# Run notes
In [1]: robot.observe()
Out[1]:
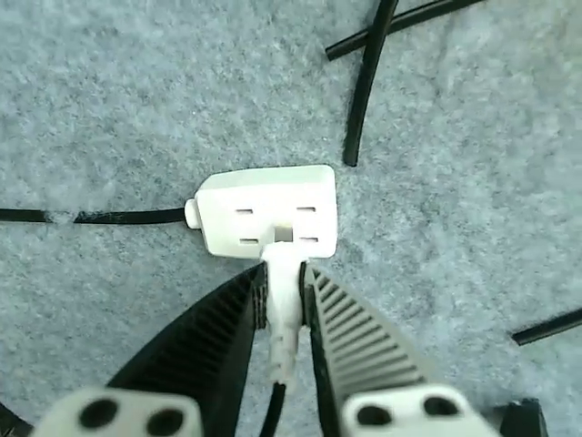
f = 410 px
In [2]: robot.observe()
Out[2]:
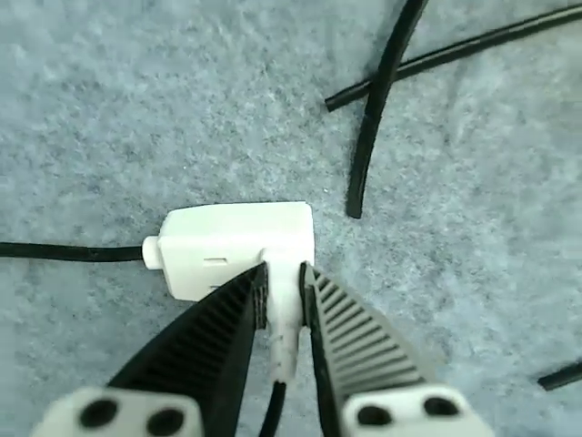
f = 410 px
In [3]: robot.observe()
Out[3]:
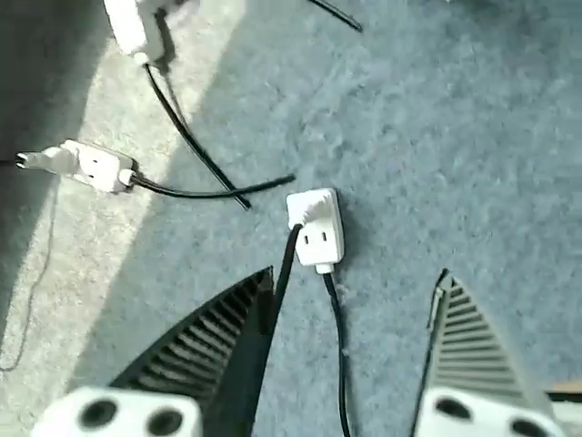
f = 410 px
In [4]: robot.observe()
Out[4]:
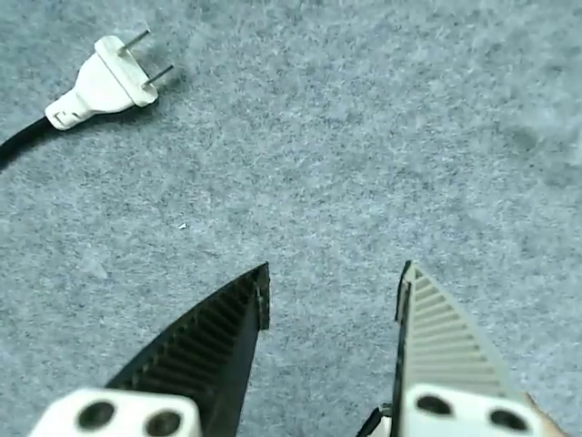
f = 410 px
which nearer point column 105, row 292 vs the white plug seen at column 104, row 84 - The white plug seen at column 104, row 84.
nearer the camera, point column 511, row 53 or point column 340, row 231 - Point column 511, row 53.
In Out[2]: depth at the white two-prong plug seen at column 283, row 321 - 0.129m.
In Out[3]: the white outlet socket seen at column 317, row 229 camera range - 0.259m.
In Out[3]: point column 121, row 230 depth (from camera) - 0.323m.
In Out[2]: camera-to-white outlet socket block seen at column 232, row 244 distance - 0.150m.
